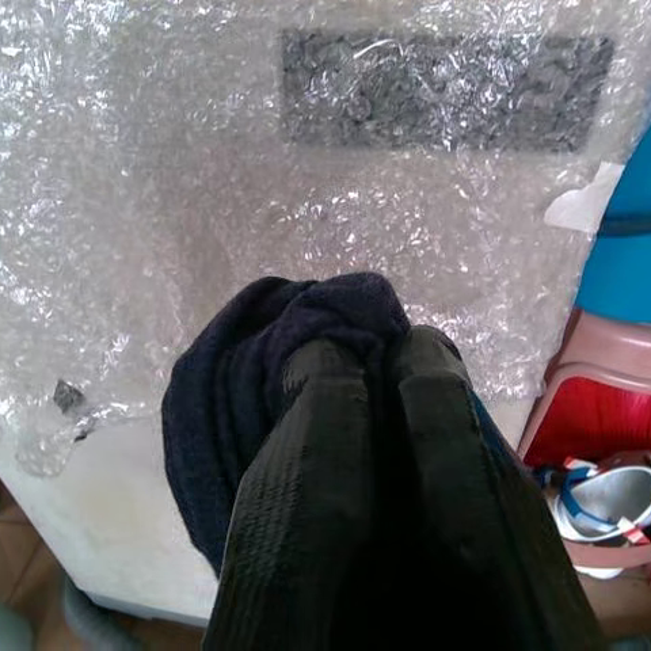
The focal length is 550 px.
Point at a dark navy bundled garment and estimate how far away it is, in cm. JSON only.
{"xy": [229, 407], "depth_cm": 10.3}
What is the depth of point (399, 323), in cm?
10.0
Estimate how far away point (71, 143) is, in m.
0.26
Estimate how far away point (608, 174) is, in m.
0.26
